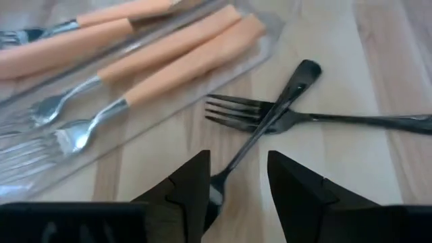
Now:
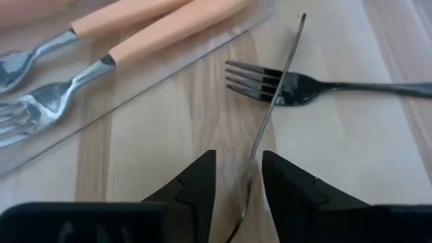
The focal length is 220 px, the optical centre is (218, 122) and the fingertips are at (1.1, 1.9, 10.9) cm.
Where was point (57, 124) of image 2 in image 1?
[80, 153]
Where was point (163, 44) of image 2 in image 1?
[170, 86]
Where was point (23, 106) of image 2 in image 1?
[54, 138]
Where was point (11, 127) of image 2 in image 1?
[43, 156]
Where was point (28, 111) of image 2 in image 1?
[58, 143]
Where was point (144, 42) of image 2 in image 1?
[155, 84]
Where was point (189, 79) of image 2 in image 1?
[189, 115]
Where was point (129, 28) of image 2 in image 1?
[144, 71]
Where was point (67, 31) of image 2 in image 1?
[93, 77]
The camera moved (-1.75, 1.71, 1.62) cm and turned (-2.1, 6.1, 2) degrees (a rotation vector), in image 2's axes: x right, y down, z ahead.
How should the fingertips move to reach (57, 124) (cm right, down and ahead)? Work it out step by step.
Same point in image 1: (80, 153)
Lens distortion: small
Corrected for the turn = (80, 153) rotated by (2.1, -6.1, -2) degrees = (47, 152)
Parallax in y = 152 − 124 = 28 px
Pixels from centre = 152 − 122 = 30 px
Depth = (focal length × move down − pixels from centre × move ahead) ÷ parallax = (220 × 1.71 − 30 × 1.62) ÷ 28 = (376.2 − 48.6) ÷ 28 = 327.6 ÷ 28 = 11.7 cm
Right of the camera = (x − centre x) × depth ÷ focal length = (57 − 218) × 11.7 ÷ 220 = -8.6 cm
Down from the camera = (y − centre y) × depth ÷ focal length = (124 − 122) × 11.7 ÷ 220 = 0.1 cm
Offset = (right, down, depth) − fingertips = (-8.6, 0.1, 11.7) − (1.1, 1.9, 10.9) = (-9.7, -1.8, 0.8) cm
Between the fingers? no
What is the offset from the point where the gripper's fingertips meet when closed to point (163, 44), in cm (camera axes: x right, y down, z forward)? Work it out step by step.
Same point in image 1: (170, 86)
Lens distortion: small
Corrected for the turn = (170, 86) rotated by (2.1, -6.1, -2) degrees = (143, 79)
Parallax in y = 79 − 44 = 35 px
Pixels from centre = 79 − 122 = -43 px
Depth = (focal length × move down − pixels from centre × move ahead) ÷ parallax = (220 × 1.71 − (-43) × 1.62) ÷ 35 = (376.2 − (-69.66)) ÷ 35 = 445.86 ÷ 35 = 12.7 cm
Right of the camera = (x − centre x) × depth ÷ focal length = (163 − 218) × 12.7 ÷ 220 = -3.2 cm
Down from the camera = (y − centre y) × depth ÷ focal length = (44 − 122) × 12.7 ÷ 220 = -4.5 cm
Offset = (right, down, depth) − fingertips = (-3.2, -4.5, 12.7) − (1.1, 1.9, 10.9) = (-4.3, -6.4, 1.8) cm
Between the fingers? no
